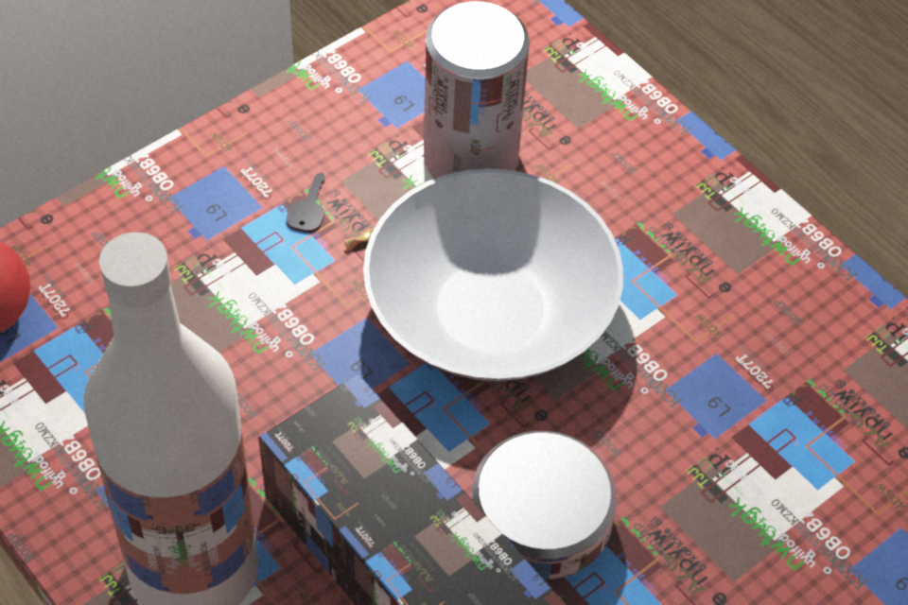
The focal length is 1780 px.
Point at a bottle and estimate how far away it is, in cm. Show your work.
Location: (168, 441)
Edge pixels: (90, 431), (238, 411)
Apparent size = √((238 - 90)² + (431 - 411)²) = 149 px
Physical size ≈ 7.3 cm
Distance = focal length × physical size / apparent size = 1780 × 7.3 / 149 = 87.2 cm
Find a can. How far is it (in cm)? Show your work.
Location: (474, 89)
Edge pixels: (425, 89), (524, 91)
Apparent size = √((524 - 425)² + (91 - 89)²) = 99 px
Physical size ≈ 6.4 cm
Distance = focal length × physical size / apparent size = 1780 × 6.4 / 99 = 115.1 cm
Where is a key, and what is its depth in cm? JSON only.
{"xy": [307, 209], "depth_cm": 119.4}
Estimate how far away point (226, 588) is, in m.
1.002
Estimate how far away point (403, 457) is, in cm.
100.7
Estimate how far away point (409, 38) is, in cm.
129.1
